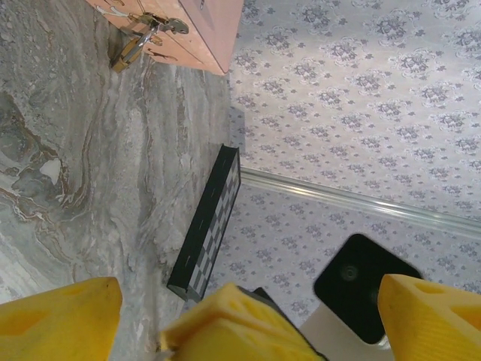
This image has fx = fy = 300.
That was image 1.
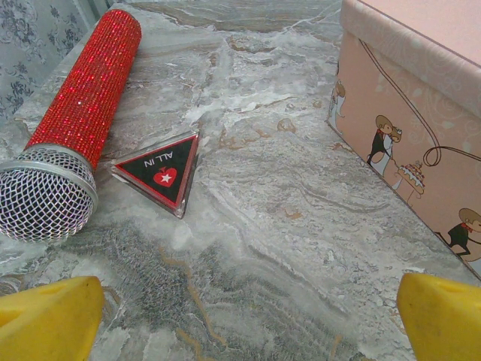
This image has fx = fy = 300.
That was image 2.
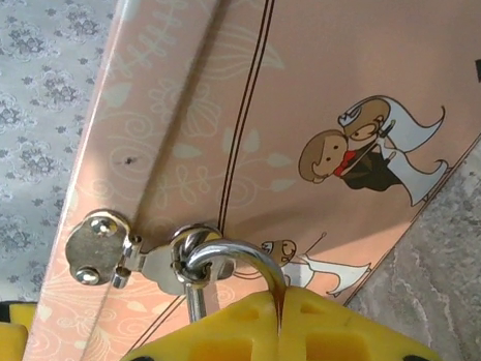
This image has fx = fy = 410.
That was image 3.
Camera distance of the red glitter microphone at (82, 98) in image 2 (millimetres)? 198
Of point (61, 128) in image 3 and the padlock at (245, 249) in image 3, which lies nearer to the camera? padlock at (245, 249) in image 3
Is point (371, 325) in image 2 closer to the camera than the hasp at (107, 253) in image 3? no
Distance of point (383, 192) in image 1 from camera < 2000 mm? yes
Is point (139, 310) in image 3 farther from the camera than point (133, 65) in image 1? no
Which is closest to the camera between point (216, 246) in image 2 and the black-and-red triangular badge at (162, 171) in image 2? point (216, 246) in image 2
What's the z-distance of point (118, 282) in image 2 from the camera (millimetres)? 156
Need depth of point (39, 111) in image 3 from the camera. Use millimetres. 643
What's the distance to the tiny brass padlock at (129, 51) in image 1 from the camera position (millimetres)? 235
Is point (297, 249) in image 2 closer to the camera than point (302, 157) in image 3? no
